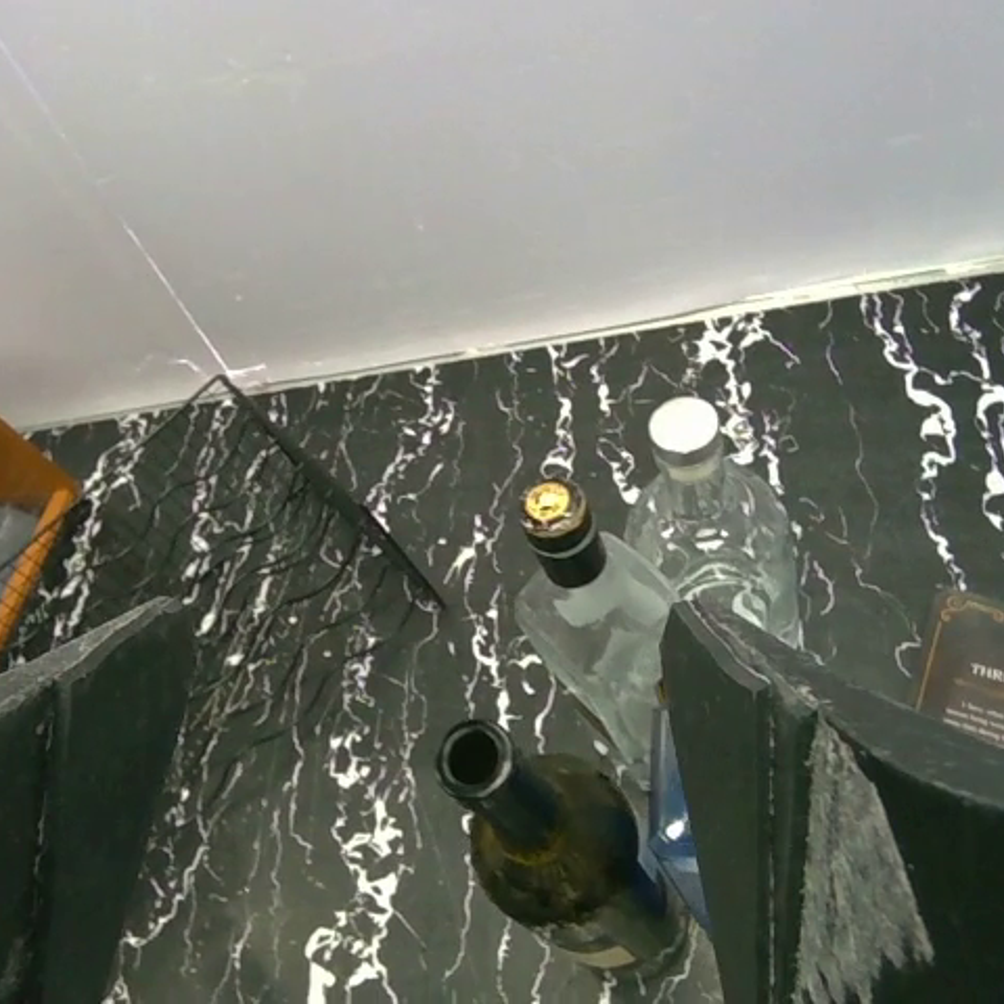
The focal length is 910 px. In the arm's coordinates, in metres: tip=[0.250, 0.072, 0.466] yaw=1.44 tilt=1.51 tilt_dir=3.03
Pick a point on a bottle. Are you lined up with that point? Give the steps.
Bottle: pixel (563, 879)
Going straight down, the gripper lands at: (726, 999)
Offset right in the picture ≈ -0.040 m
Offset up in the picture ≈ 0.020 m
Picture right, in the arm's axes = (cos(yaw), sin(yaw)) = (cos(1.44), sin(1.44)) = (0.130, 0.991)
Picture up, in the arm's axes = (-sin(yaw), cos(yaw)) = (-0.991, 0.130)
Move = offset right × picture right + offset up × picture up = -0.040 × (0.130, 0.991) + 0.020 × (-0.991, 0.130) = (-0.025, -0.037) m
Target = tip + move = (0.250, 0.072) + (-0.025, -0.037) = (0.225, 0.035) m
Length of the move = √((-0.025)² + (-0.037)²) = 0.045 m
Lined up (within 0.02 m)? 0.045 ≥ 0.02, so no
